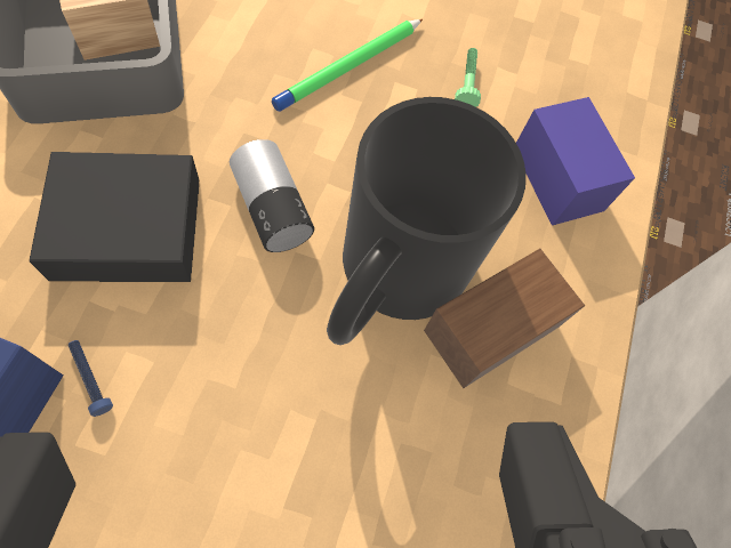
How much distance separates the camera from the bolt seen at x=89, y=381, in centimeters? Tell me briefly. Answer: From where the picture was taken, the bolt seen at x=89, y=381 is about 26.2 cm away.
Is the battery seen at x=271, y=195 more in the foreground than the point at x=33, y=59? Answer: Yes
i need the depth for the block seen at x=501, y=316
Give it in centimeters. Tell me briefly. Answer: The block seen at x=501, y=316 has a depth from the camera of 26.6 cm.
Say the depth of the pen seen at x=344, y=65. Give it in centimeters. Tell me briefly. Answer: From where the picture was taken, the pen seen at x=344, y=65 is about 34.4 cm away.
